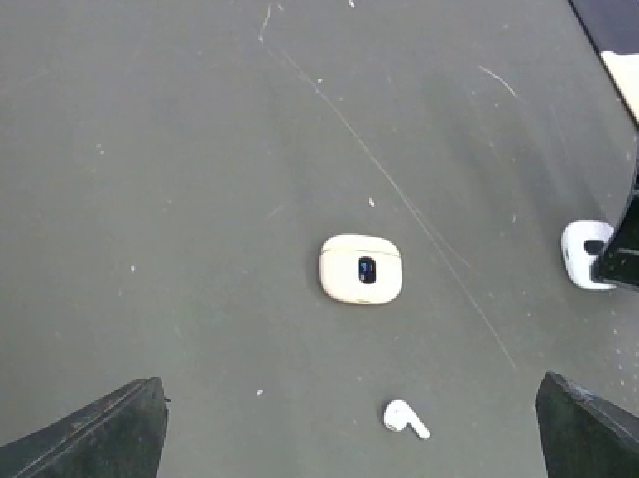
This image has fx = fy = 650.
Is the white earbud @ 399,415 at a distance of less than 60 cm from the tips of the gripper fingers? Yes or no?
Yes
